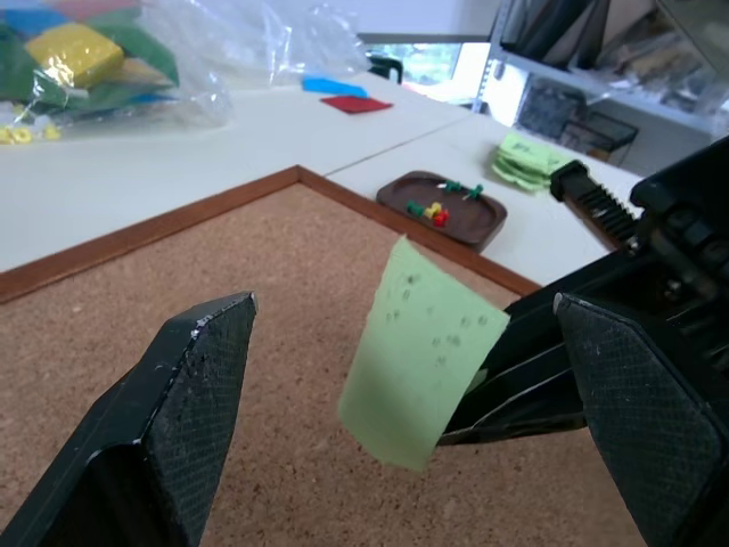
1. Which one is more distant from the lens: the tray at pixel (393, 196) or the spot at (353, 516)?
That's the tray at pixel (393, 196).
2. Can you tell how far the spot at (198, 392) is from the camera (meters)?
The camera is 0.071 m from the spot at (198, 392).
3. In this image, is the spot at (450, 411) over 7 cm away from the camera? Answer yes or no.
yes
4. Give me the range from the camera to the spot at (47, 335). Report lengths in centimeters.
About 18.2 cm.
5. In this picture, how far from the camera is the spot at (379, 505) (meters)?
The depth is 0.154 m.
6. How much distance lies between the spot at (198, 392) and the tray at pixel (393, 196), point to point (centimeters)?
That's roughly 27.2 cm.
